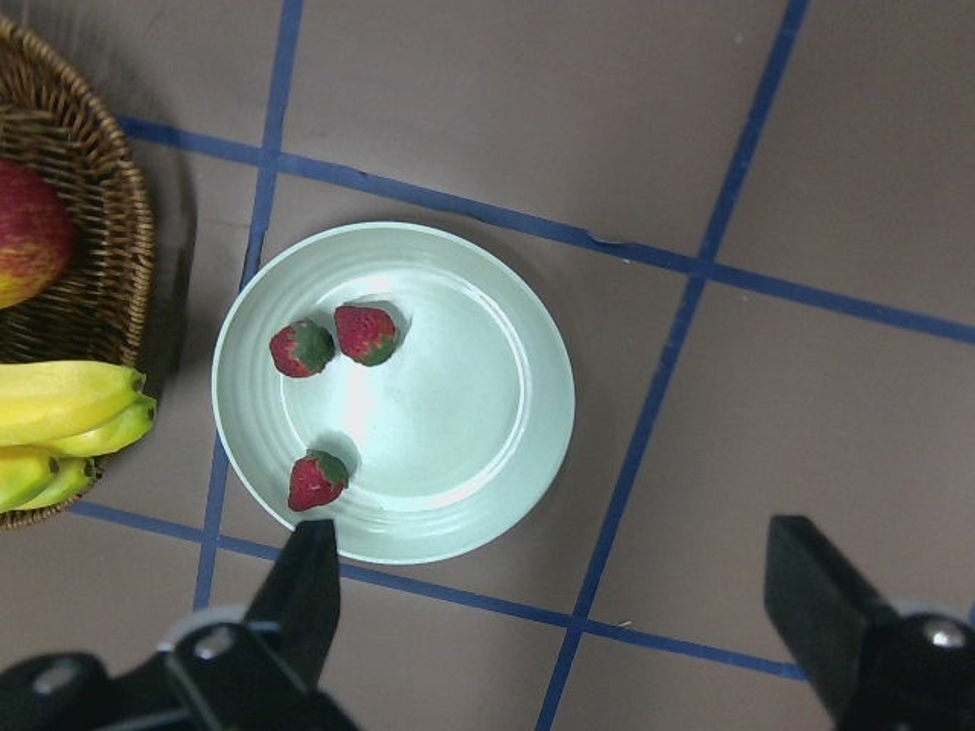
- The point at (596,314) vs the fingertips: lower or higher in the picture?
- higher
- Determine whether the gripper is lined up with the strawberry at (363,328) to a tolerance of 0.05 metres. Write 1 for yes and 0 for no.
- 0
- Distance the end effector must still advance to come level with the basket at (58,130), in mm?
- 234 millimetres
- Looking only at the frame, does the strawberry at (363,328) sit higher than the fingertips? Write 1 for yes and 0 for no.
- 1
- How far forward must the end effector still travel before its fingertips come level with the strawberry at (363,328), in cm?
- 22.2 centimetres
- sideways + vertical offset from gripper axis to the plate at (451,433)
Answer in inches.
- 1.8 inches left, 2.2 inches down
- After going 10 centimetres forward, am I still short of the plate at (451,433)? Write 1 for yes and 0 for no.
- 1
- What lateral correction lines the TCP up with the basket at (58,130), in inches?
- 9.7 inches left
